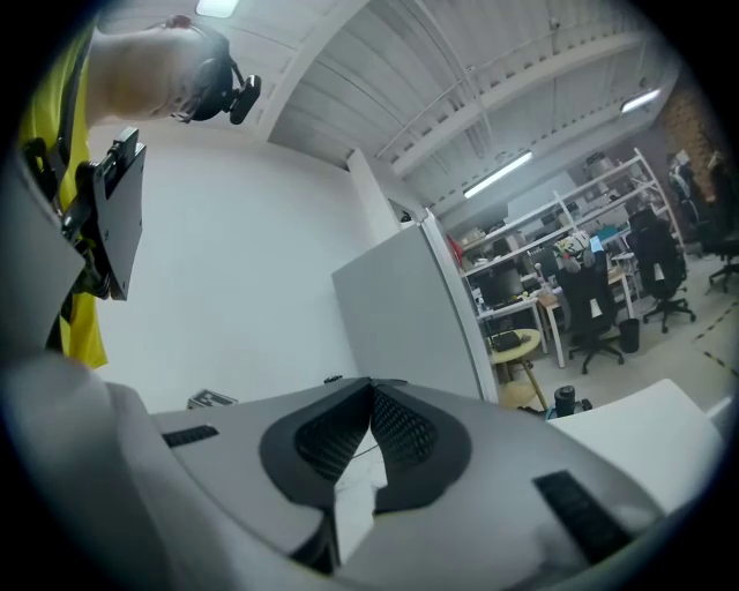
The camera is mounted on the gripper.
Relative to the camera, the spot at (370, 189) sits at a depth of 1.5 meters.
From where the picture was taken, the spot at (428, 177) is about 2.4 meters away.
Out of the spot at (428, 274) and the spot at (502, 251), the one further from the camera is the spot at (502, 251).
Of the two, the spot at (319, 314) and the spot at (505, 188), the one nearest the camera is the spot at (319, 314).
Straight-line distance, the spot at (370, 189) to the spot at (505, 188): 3.0 meters.
The spot at (525, 271) lies at roughly 2.3 meters from the camera.
